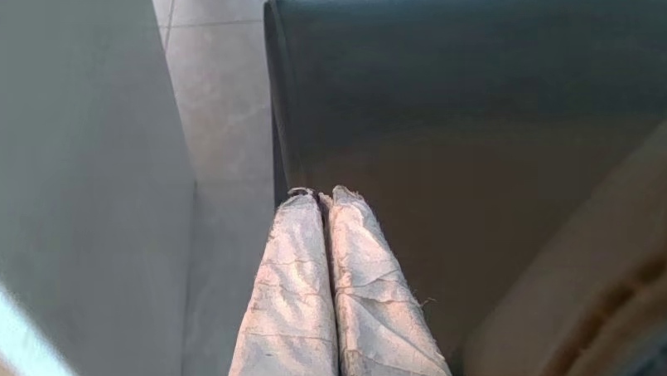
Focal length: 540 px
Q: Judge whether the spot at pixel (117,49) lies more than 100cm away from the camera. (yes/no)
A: no
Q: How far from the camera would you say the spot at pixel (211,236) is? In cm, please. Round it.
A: 102cm
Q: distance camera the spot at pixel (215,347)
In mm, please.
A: 861mm
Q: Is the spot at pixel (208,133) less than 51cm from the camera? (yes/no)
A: no
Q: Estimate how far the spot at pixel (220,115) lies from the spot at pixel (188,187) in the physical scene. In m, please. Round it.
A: 0.29m
